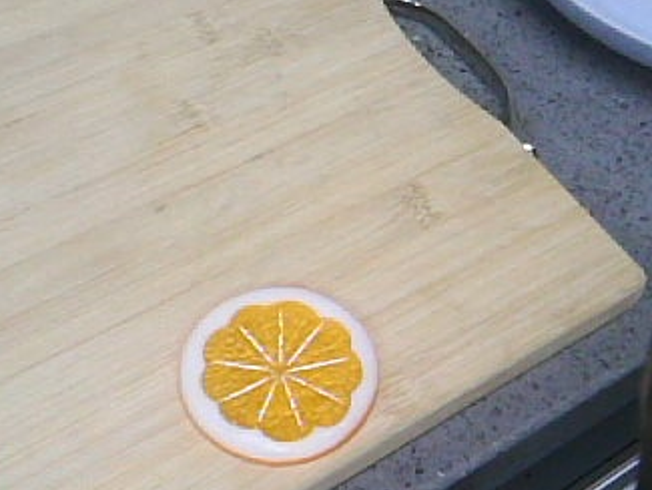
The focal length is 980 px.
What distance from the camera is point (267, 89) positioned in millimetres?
359

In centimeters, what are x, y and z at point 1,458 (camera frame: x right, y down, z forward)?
(-8.9, 5.9, 27.6)

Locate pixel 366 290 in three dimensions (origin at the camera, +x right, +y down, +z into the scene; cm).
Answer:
(1.3, 1.4, 31.0)

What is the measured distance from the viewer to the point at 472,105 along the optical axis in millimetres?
357

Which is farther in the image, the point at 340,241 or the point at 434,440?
the point at 340,241

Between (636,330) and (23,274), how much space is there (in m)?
0.20

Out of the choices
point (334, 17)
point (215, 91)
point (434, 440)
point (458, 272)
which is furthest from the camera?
point (334, 17)

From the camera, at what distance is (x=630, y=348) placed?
0.32m

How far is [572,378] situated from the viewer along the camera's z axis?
0.31 meters

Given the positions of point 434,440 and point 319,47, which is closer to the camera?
point 434,440

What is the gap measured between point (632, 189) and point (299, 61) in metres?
0.13

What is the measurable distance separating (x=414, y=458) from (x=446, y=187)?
0.308 feet

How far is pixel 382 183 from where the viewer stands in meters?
0.34

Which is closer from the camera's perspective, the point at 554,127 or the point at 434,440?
the point at 434,440

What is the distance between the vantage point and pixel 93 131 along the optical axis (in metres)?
0.34

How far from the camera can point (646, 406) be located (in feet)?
0.36

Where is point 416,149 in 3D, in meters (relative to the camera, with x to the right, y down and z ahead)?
(0.032, -0.034, 0.344)

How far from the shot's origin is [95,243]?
31.7cm

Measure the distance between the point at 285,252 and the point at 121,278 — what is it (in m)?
0.05

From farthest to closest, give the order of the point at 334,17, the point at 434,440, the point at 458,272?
the point at 334,17
the point at 458,272
the point at 434,440

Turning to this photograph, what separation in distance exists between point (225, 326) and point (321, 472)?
0.173 ft

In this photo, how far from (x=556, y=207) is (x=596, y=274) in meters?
0.03

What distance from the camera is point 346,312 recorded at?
30.2 centimetres
